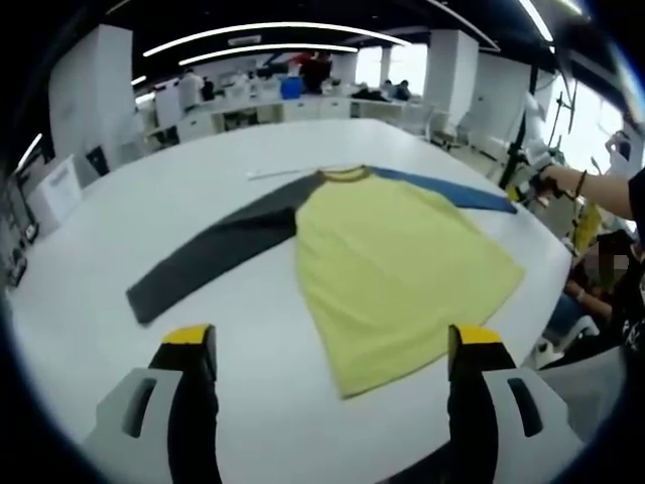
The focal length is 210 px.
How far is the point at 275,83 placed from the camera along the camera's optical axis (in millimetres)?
1831

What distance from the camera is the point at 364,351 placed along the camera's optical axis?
0.639 ft

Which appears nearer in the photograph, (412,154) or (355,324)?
(355,324)

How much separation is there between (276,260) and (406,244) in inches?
7.61

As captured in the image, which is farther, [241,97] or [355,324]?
[241,97]

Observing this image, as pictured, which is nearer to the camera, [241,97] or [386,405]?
[386,405]

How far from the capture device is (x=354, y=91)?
8.202ft

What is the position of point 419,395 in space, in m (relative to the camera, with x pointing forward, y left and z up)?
(0.155, -0.088, -0.156)

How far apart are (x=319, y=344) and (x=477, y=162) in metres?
4.054

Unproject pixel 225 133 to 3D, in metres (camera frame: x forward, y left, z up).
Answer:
(0.839, 0.496, 0.489)

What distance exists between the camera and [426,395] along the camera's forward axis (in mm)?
154

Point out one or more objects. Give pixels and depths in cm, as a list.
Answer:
- flat yellow shirt [393,272]: 27.3 cm

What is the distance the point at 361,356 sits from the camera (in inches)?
7.49

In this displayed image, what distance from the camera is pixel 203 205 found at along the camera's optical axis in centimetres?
38.4

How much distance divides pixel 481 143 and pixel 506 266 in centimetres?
464.6

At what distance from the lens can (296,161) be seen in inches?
21.48

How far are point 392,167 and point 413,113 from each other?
2243 millimetres

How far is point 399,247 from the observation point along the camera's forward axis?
30.9 cm
